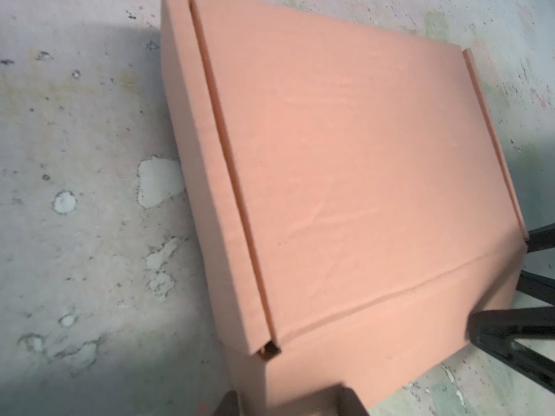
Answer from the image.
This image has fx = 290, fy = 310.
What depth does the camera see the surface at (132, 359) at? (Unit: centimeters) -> It's 9.6 cm away.
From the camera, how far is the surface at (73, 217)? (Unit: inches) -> It's 4.1 in away.
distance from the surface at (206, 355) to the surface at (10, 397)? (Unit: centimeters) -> Around 5.5 cm, point to point.
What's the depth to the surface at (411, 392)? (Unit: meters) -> I'd estimate 0.137 m.
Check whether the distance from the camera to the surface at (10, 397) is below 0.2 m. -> yes
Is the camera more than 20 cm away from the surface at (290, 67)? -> no
